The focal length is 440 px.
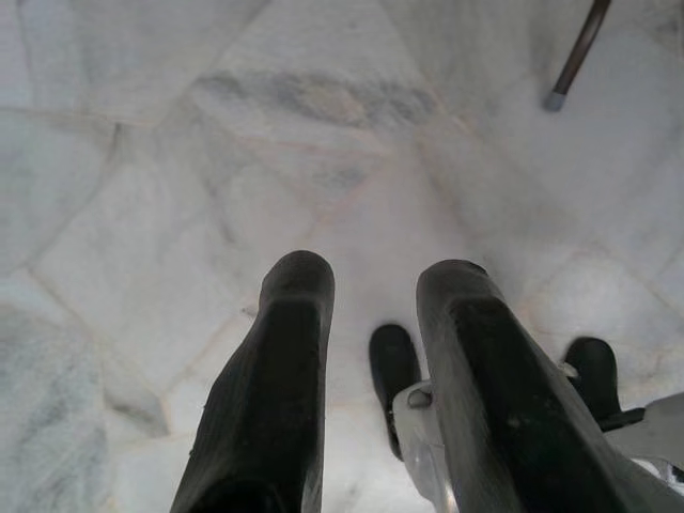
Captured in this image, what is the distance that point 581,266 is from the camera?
61.6cm

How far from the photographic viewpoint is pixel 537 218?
2.045 feet

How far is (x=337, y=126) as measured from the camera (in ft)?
2.13

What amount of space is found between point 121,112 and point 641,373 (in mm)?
855

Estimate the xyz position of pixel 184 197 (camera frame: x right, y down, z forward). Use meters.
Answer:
(-0.244, -0.088, 0.660)

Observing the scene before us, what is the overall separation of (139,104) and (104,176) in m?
0.12

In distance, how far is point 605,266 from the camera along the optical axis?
61.4cm

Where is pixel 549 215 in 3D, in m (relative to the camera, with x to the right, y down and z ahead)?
(0.292, -0.057, 0.623)

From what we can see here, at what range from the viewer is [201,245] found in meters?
0.65

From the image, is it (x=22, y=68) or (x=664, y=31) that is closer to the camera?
(x=664, y=31)

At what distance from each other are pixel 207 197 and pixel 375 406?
0.40 meters

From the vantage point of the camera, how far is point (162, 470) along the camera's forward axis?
0.63m

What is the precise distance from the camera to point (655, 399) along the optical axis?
1.961 feet

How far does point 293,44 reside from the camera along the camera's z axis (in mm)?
663

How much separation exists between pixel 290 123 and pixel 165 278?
29.9cm

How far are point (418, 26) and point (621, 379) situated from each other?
0.59m

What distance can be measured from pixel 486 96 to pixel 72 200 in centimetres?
64.8

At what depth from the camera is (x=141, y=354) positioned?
0.65m

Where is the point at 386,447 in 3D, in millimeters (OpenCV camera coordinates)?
(57, 272, 616)
